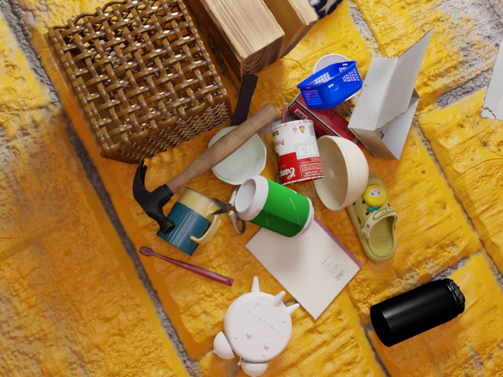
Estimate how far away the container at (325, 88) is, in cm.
114.9
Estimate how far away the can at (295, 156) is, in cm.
116.0
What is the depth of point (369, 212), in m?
1.159
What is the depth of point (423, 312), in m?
1.149
